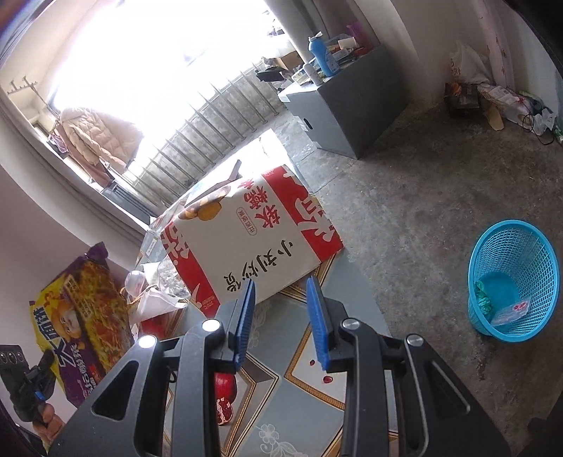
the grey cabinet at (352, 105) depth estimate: 78 centimeters
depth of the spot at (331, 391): 13 centimeters
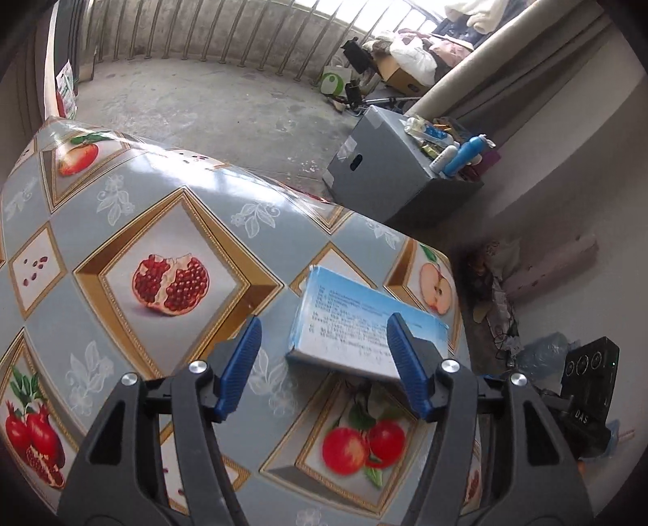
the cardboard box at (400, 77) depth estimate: 95 centimeters
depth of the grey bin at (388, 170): 76 centimeters
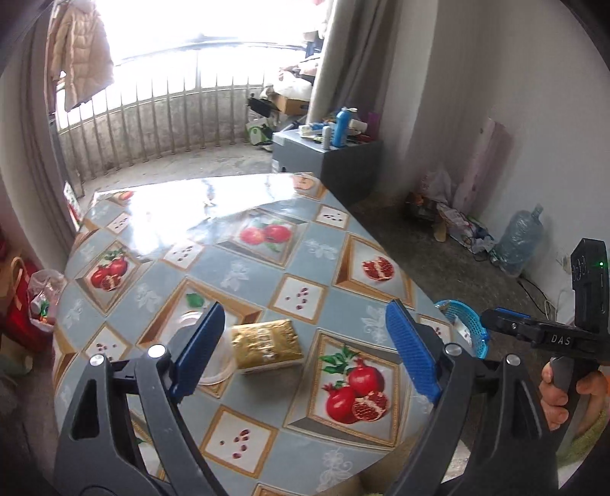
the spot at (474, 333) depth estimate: 60 centimeters
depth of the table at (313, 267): 37 centimeters
